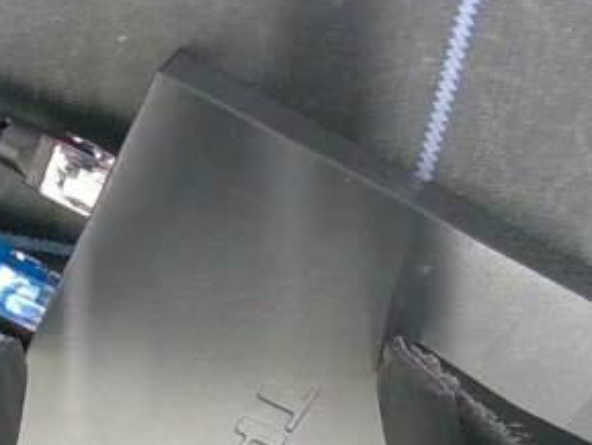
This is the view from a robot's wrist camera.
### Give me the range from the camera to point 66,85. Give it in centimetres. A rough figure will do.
16 cm

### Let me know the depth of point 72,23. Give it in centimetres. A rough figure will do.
16 cm

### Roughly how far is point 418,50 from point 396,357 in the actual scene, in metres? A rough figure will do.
0.06 m

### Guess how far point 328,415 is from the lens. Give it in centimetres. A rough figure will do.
15 cm

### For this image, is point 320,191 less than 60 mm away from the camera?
no

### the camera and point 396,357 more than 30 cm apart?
no

